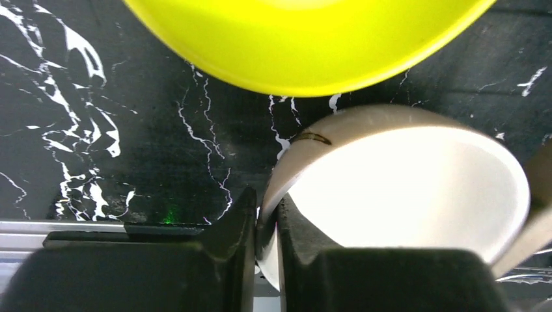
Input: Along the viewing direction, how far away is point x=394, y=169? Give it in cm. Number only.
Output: 16.0
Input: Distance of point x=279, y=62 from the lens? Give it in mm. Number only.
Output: 94
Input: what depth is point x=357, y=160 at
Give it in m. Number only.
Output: 0.159
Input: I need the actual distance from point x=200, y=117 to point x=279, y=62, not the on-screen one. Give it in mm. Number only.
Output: 79
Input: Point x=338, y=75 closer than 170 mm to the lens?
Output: yes
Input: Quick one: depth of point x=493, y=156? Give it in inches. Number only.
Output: 4.4
